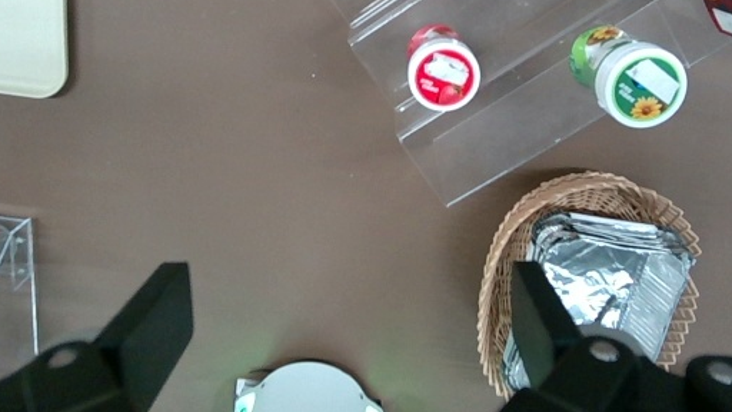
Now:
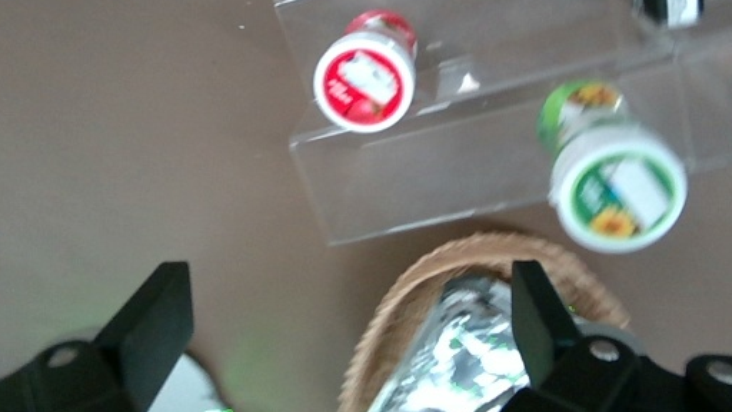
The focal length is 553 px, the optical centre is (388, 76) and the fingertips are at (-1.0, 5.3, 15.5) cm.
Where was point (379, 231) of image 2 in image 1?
[480, 184]
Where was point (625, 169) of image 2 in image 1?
[642, 68]
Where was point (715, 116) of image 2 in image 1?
[692, 26]
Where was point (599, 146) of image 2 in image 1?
[620, 59]
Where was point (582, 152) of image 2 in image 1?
[610, 67]
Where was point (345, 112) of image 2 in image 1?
[437, 99]
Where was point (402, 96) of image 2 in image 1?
[473, 75]
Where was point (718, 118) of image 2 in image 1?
[694, 26]
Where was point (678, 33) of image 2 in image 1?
out of view
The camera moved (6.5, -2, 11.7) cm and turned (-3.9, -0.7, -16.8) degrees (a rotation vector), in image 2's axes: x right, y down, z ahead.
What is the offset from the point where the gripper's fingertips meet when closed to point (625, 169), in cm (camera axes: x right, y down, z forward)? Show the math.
In image 1: (642, 68)
Lens distortion: small
Without the rotation = (642, 68) rotated by (3.9, 0.7, 16.8) degrees = (647, 106)
Parallax in y = 106 − 169 = -63 px
Pixels from centre = 106 − 76 = 30 px
Depth = (focal length × move down − pixels from centre × move ahead) / parallax = (553 × (-2) − 30 × 11.7) / (-63) = (-1106 − 351) / (-63) = -1457 / (-63) = 23.1 cm
Right of the camera = (x − centre x) × depth / focal length = (625 − 388) × 23.1 / 553 = 9.9 cm
Down from the camera = (y − centre y) × depth / focal length = (169 − 76) × 23.1 / 553 = 3.9 cm
Offset = (right, down, depth) − fingertips = (9.9, 3.9, 23.1) − (-1.0, 5.3, 15.5) = (10.9, -1.4, 7.6) cm
Would the fingertips close on that exact spot? no
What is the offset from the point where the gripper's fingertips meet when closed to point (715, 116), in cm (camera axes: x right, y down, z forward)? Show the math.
In image 1: (692, 26)
Lens distortion: small
Without the rotation = (692, 26) rotated by (3.9, 0.7, 16.8) degrees = (709, 80)
Parallax in y = 80 − 116 = -36 px
Pixels from centre = 80 − 76 = 4 px
Depth = (focal length × move down − pixels from centre × move ahead) / parallax = (553 × (-2) − 4 × 11.7) / (-36) = (-1106 − 46.8) / (-36) = -1152.8 / (-36) = 32.0 cm
Right of the camera ≈ 19.2 cm
Down from the camera ≈ 2.4 cm
Offset = (right, down, depth) − fingertips = (19.2, 2.4, 32.0) − (-1.0, 5.3, 15.5) = (20.2, -2.9, 16.5) cm
Would the fingertips close on that exact spot? no
